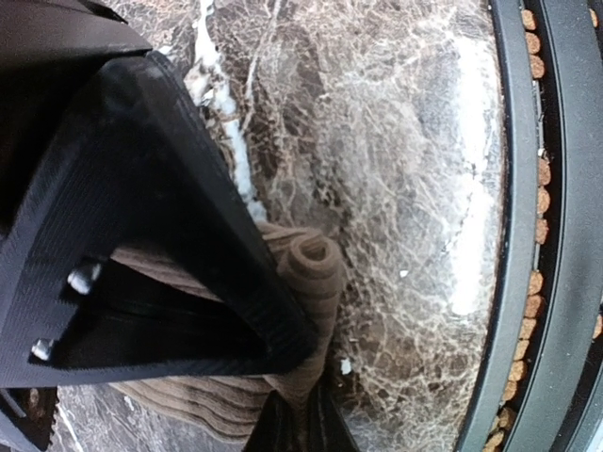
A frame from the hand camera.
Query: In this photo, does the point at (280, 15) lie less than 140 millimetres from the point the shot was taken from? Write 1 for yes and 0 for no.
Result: 1
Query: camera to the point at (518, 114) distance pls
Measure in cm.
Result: Somewhere near 7.3 centimetres.
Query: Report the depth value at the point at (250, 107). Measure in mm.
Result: About 95 millimetres from the camera.
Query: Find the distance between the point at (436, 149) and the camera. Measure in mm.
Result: 81 millimetres.
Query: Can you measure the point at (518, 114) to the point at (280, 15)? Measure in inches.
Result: About 3.1 inches, straight-line.
